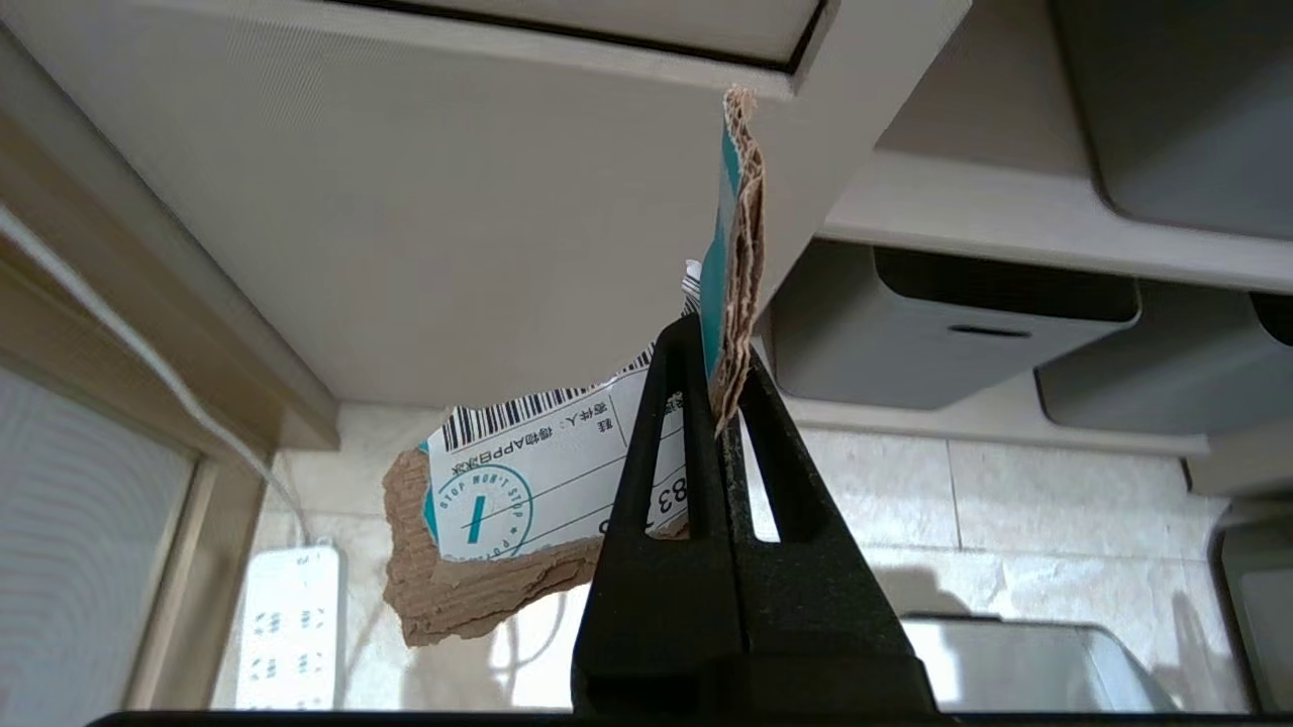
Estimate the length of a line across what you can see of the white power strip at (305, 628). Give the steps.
Actual span ≈ 10.0 cm
Edges: (242, 625), (341, 631)
Span in the image = sqrt((341 - 242)^2 + (631 - 625)^2) = 99 px
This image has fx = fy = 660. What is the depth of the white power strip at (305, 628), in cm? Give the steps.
Distance = focal length * actual span / span in the image = 660 * 10.0 / 99 = 66.7 cm
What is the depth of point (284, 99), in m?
0.317
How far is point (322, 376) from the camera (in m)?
0.699
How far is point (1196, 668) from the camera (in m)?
0.815
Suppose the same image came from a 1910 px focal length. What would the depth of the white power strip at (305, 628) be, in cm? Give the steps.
Distance = focal length * actual span / span in the image = 1910 * 10.0 / 99 = 192.9 cm
